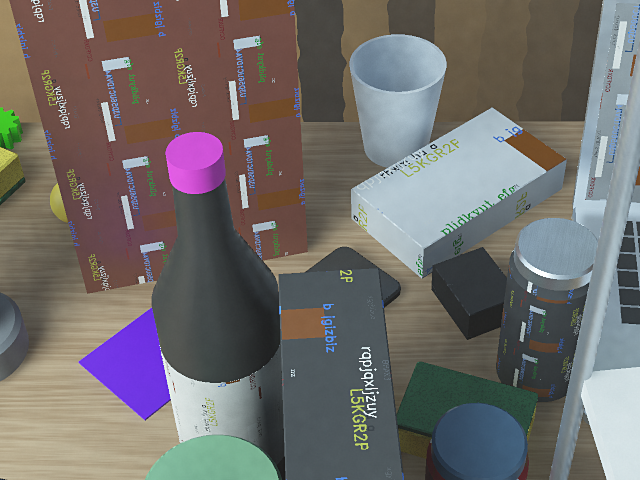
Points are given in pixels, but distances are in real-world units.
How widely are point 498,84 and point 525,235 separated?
607mm

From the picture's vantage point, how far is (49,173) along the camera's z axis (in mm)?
1045

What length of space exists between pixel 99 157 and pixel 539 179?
0.369 meters

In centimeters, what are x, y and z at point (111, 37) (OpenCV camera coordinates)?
(-13.9, -13.5, 77.5)

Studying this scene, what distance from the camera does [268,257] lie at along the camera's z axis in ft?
3.152

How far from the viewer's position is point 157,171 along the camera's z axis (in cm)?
86.7

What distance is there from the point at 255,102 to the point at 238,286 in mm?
224

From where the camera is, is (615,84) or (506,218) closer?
(615,84)

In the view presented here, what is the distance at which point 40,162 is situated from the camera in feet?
3.465

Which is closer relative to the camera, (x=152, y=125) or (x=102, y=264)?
(x=152, y=125)

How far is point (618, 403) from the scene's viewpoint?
0.581 meters

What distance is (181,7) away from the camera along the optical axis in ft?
2.529

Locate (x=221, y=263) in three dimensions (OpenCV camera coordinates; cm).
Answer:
(-5.5, 1.3, 64.7)

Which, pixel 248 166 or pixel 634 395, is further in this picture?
pixel 248 166

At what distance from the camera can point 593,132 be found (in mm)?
931

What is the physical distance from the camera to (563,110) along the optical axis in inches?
54.37

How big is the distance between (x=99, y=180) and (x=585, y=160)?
0.391 meters
